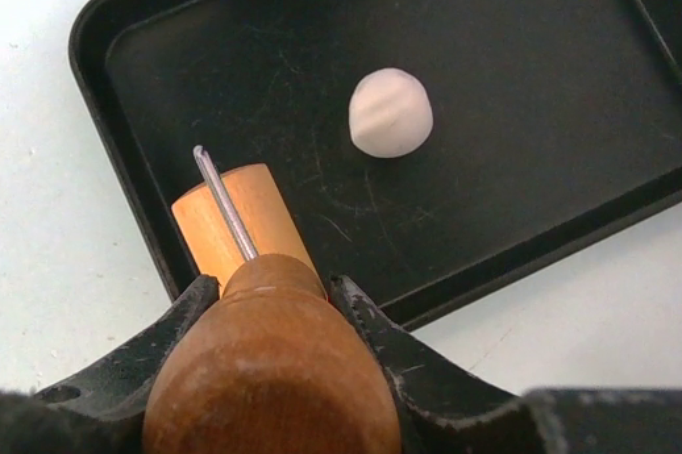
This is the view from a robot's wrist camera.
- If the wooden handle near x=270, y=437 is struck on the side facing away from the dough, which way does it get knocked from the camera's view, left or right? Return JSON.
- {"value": "right"}
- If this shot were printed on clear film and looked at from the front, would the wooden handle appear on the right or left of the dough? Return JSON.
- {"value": "left"}
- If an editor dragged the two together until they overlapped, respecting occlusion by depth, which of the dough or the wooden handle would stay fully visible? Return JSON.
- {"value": "the wooden handle"}
